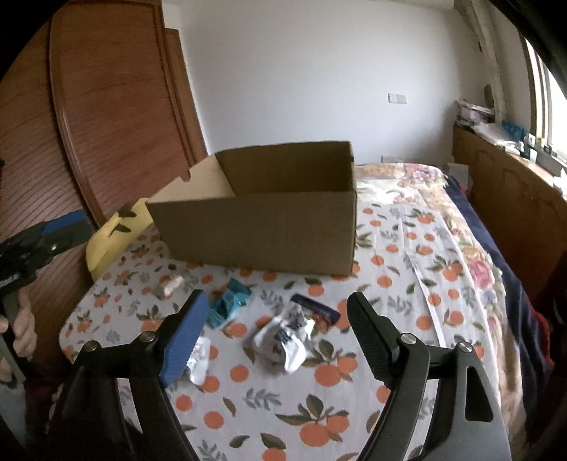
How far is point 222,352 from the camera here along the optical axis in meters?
0.214

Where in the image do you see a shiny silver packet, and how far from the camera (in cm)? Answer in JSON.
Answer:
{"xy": [198, 357], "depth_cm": 20.3}

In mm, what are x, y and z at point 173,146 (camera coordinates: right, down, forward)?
(-574, -491, 1038)

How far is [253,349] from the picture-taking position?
0.215 m

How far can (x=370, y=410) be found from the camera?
136mm

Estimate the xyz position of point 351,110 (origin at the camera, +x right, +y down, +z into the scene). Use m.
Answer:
(0.643, -1.089, 1.607)

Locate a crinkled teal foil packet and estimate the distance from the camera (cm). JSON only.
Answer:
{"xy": [228, 302], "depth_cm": 25.7}

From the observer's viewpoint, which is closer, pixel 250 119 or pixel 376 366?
pixel 376 366

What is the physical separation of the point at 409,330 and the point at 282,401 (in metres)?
0.153

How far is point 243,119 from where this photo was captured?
1902mm

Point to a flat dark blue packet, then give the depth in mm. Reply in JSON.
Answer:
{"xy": [315, 306], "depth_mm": 232}

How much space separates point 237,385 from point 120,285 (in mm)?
303

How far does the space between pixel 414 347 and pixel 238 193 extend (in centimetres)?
49.7

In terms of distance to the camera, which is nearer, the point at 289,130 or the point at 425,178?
the point at 425,178

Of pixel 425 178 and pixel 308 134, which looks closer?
pixel 425 178

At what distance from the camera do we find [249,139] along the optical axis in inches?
79.72

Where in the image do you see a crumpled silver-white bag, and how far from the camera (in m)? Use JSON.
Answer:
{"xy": [283, 336], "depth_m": 0.204}

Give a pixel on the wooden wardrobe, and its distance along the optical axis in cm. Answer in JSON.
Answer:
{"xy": [107, 123], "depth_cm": 61.0}

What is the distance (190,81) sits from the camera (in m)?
1.680

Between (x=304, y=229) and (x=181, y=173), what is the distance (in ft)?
3.632

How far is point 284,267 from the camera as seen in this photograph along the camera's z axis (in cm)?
29.5

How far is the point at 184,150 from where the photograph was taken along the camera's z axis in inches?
44.29

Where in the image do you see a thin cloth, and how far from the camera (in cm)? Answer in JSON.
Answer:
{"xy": [353, 384], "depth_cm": 16.4}
